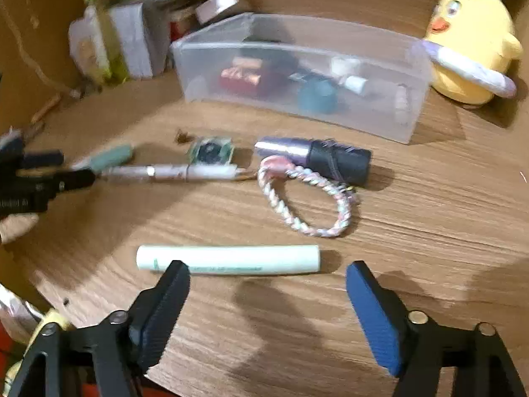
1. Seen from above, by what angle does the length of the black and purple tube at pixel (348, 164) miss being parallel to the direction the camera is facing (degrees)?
60 degrees
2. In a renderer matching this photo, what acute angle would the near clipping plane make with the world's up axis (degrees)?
49 degrees
